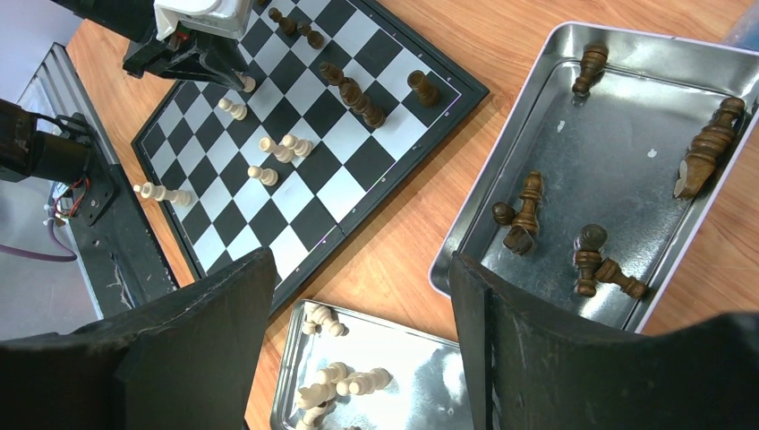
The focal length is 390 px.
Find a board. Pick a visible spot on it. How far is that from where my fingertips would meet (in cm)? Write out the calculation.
Where the fingertips would meet: at (360, 259), depth ≈ 14.9 cm
Board: at (296, 217), depth ≈ 34.3 cm
Forward = object depth − fingertip depth = 34.3 − 14.9 = 19.4 cm
Right of the fingertips ≈ -6.4 cm
Down from the fingertips ≈ -1.4 cm
Total distance = √(forward² + right² + down²) = √(19.4² + (-6.4)² + (-1.4)²) = 20.5 cm
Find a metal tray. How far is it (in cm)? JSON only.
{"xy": [422, 402], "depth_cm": 28.3}
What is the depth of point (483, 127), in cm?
30.1
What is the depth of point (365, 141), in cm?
32.4
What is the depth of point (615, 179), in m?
0.253
